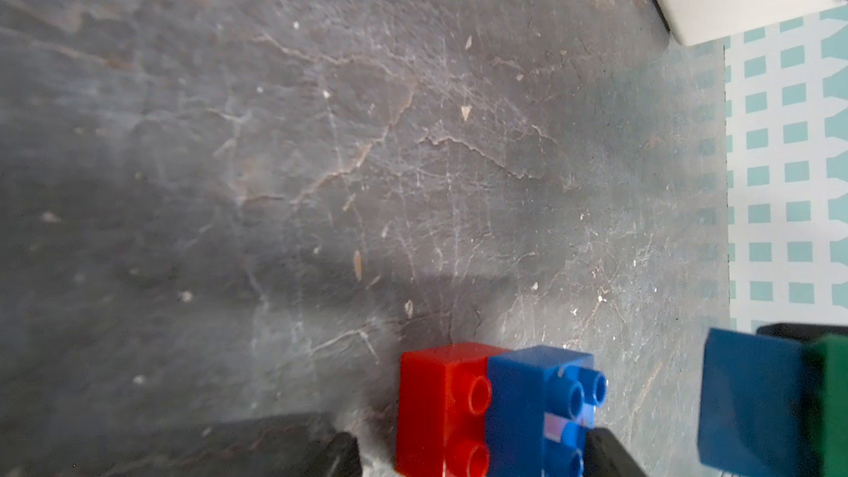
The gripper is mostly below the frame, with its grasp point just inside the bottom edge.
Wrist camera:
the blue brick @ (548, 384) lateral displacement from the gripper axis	2.1 centimetres right
